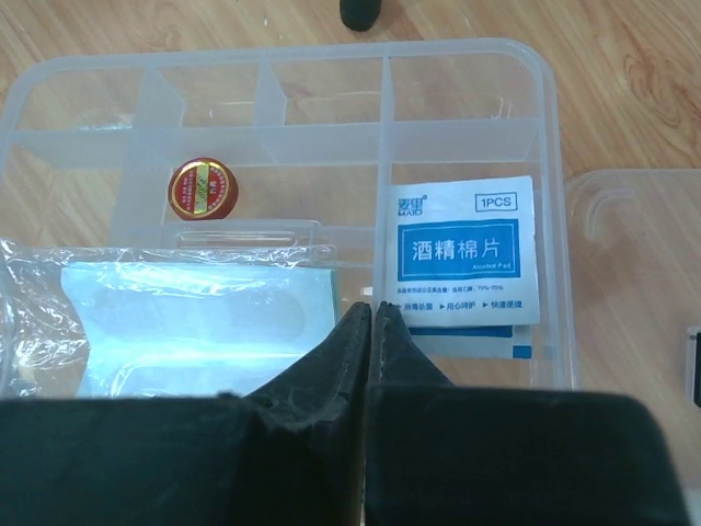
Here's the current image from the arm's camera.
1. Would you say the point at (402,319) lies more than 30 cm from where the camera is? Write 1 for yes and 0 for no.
0
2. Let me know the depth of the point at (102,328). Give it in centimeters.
16.2 cm.
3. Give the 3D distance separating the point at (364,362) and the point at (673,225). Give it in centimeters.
Around 22.4 cm, point to point.
